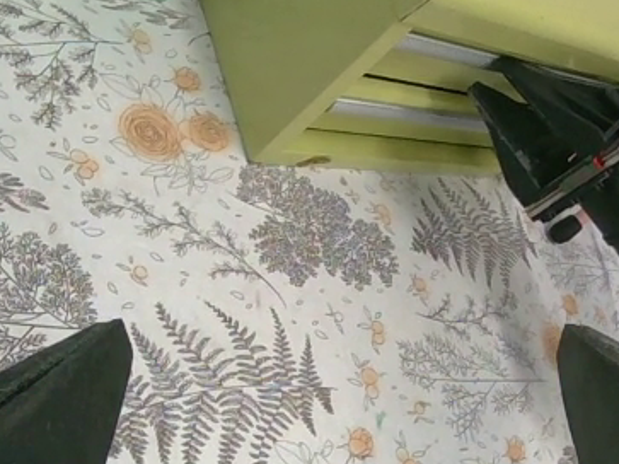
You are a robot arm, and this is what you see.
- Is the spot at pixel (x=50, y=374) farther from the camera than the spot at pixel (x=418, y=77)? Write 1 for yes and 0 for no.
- 0
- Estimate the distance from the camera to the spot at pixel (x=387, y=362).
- About 470 mm
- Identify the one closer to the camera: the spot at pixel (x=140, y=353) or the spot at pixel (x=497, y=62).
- The spot at pixel (x=140, y=353)
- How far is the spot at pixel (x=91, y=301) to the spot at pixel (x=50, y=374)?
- About 269 mm
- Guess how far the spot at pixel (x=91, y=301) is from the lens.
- About 372 mm
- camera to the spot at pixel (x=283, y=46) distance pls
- About 446 mm
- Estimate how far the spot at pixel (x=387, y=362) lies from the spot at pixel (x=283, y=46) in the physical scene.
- About 208 mm
